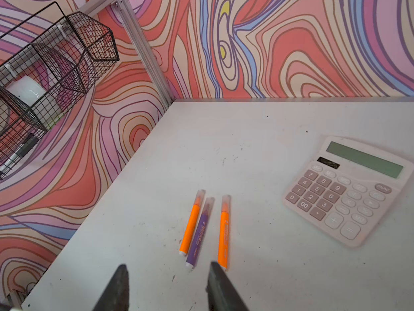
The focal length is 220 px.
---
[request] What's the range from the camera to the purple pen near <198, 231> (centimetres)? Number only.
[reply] 43.8
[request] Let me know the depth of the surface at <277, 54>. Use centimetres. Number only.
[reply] 58.1
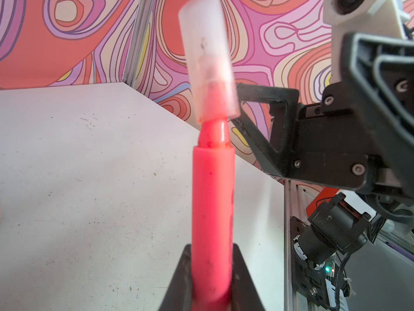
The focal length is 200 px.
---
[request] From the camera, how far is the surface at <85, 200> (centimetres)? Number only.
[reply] 32.7
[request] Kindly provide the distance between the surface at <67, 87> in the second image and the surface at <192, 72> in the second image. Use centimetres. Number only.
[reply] 65.7
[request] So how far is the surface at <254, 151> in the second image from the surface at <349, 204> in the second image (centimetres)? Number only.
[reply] 33.6
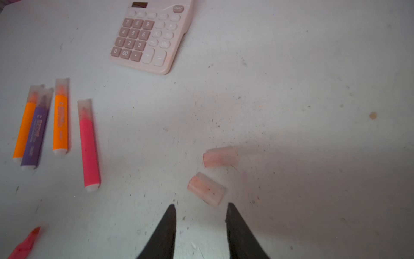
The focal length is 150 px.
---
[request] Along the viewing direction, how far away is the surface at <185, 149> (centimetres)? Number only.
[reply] 17.8
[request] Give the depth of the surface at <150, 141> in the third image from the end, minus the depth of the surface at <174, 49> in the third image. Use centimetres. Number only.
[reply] 49.9
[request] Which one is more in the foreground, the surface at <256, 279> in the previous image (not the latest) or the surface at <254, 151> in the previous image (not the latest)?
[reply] surface at <254, 151> in the previous image (not the latest)
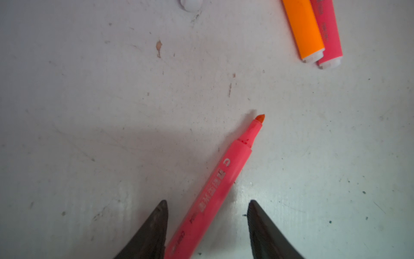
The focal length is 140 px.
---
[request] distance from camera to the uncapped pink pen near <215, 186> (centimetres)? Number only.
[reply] 9.5
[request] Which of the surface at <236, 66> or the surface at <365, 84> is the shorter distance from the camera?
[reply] surface at <236, 66>
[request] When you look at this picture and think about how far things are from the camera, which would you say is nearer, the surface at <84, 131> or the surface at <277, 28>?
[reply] surface at <84, 131>
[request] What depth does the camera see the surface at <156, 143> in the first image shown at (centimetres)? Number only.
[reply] 68.9
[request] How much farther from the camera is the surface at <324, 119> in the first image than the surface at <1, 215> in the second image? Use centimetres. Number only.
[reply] 27.5
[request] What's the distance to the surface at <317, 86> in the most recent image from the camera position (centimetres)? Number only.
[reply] 12.6
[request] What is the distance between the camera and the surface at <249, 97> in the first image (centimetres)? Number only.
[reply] 70.3
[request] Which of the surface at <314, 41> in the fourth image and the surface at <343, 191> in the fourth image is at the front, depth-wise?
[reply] surface at <314, 41> in the fourth image
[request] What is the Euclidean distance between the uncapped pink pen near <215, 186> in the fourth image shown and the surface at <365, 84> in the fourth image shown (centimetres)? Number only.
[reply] 17.1
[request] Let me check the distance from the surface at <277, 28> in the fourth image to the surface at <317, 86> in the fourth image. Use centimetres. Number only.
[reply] 5.9
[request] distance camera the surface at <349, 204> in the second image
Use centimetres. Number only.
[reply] 37.1
